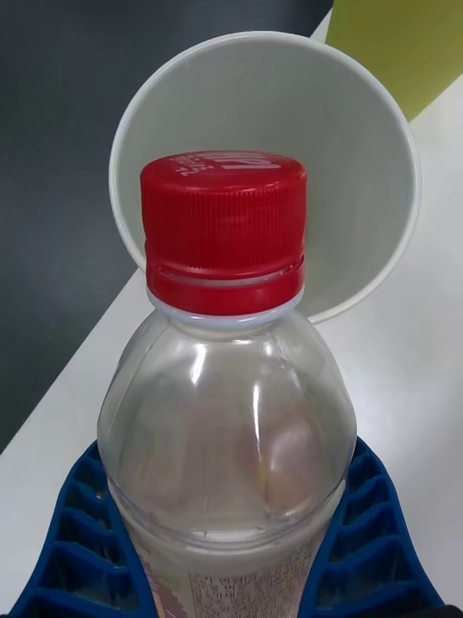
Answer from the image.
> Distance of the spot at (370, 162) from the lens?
Approx. 0.296 metres
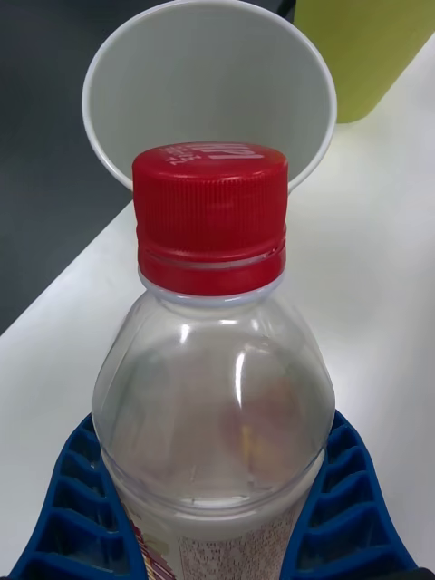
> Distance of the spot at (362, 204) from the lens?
Approx. 0.523 metres
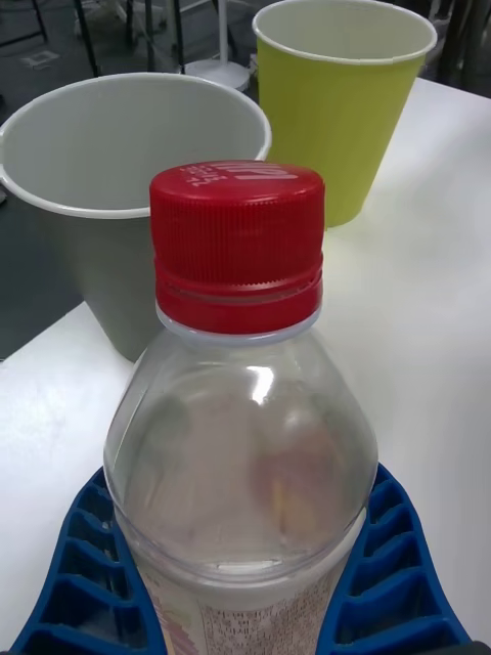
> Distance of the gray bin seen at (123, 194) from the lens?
Approx. 0.436 metres
